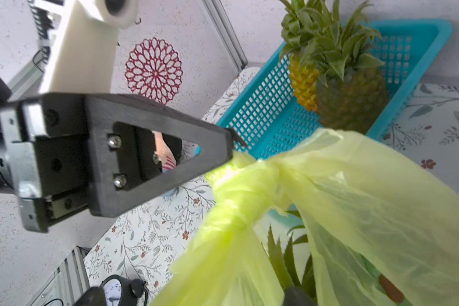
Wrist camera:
**Question:** Relative to my fingertips, how far to the side is the pineapple at column 329, row 45?
**Answer:** right: 0.174 meters

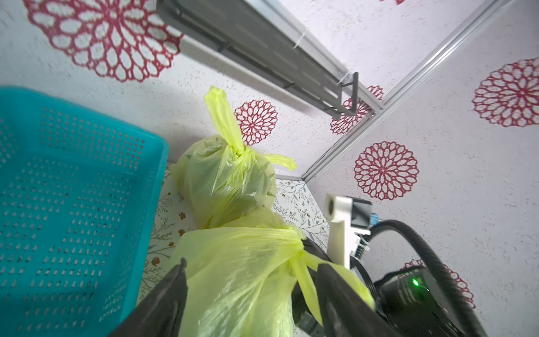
**Question:** Relative to my fingertips, how far to the side is the yellow plastic bag at column 223, row 174?
**Answer:** left: 0.054 meters

